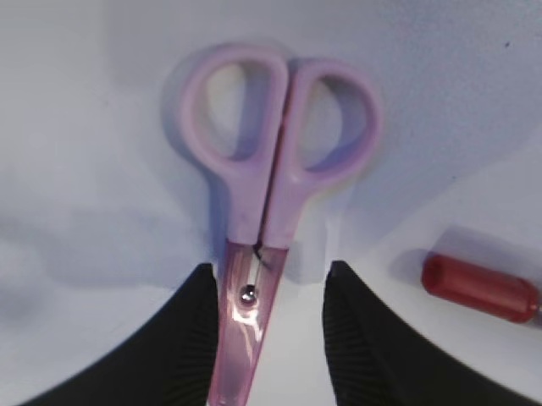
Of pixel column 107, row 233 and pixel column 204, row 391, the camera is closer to pixel column 204, row 391.
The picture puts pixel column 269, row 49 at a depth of 0.106 m.
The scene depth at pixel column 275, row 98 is 0.107 m.
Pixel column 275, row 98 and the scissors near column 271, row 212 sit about 0.032 m from each other.
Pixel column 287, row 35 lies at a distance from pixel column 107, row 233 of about 0.076 m.
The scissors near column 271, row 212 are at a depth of 0.118 m.
